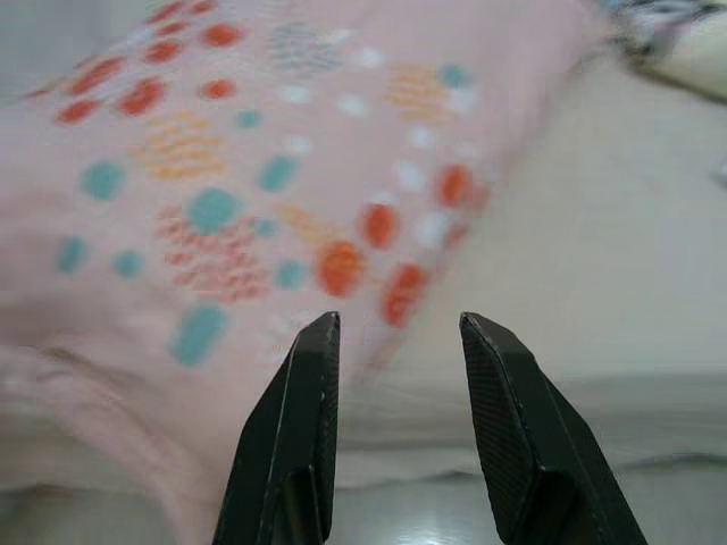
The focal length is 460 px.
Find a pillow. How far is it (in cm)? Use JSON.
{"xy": [261, 165], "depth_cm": 30.7}
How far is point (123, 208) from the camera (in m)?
0.287
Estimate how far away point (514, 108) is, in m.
0.427
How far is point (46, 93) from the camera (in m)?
0.349
